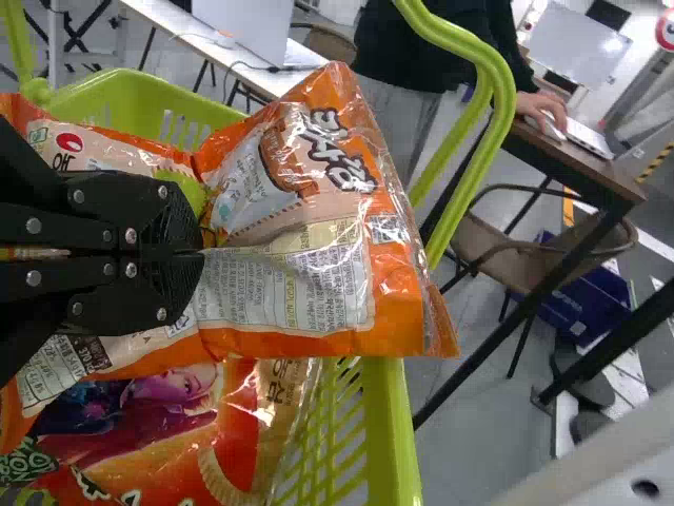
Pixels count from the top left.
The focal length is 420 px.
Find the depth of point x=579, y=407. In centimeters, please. 179.4 cm.
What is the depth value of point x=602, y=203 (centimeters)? 85.0 cm.
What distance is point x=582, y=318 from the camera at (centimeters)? 214.2 cm.
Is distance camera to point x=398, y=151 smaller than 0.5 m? No.
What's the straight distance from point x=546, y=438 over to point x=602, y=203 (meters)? 1.150 m.
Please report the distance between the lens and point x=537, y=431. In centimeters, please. 162.1 cm.
